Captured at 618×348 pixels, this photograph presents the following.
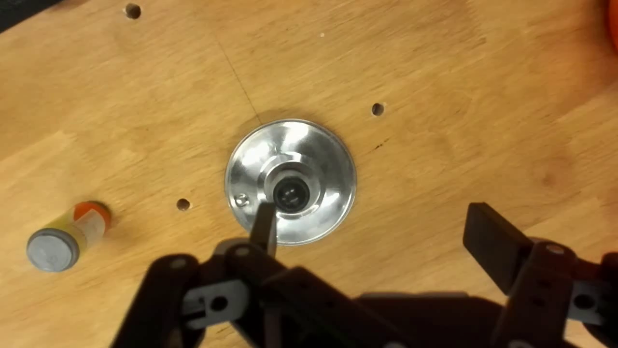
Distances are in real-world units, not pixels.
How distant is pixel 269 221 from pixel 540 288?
0.088 m

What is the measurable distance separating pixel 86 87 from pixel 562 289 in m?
0.271

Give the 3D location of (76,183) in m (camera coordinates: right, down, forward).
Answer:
(-0.164, 0.005, 0.249)

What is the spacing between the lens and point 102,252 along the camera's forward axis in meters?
0.264

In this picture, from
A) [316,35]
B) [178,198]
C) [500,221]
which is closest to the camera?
[500,221]

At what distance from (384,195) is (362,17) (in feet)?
0.415

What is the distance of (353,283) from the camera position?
0.941 feet

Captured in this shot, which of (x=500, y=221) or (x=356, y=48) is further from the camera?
(x=356, y=48)

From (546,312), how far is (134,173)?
0.815ft

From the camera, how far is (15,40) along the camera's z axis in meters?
0.225

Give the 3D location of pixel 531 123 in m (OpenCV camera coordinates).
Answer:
(0.165, -0.039, 0.264)

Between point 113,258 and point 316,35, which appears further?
point 113,258

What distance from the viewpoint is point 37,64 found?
22.9cm

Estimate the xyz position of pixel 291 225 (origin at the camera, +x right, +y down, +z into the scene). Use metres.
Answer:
(-0.014, 0.036, 0.259)

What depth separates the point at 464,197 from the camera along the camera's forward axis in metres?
0.275

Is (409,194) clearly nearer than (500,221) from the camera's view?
No

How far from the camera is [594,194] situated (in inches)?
11.16

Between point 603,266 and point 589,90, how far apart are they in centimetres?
20.9

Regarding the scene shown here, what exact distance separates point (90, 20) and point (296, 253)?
21.1 cm

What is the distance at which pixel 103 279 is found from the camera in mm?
269

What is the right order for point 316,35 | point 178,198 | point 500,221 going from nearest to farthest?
1. point 500,221
2. point 316,35
3. point 178,198

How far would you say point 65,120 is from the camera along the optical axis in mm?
238

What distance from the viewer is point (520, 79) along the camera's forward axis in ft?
0.836
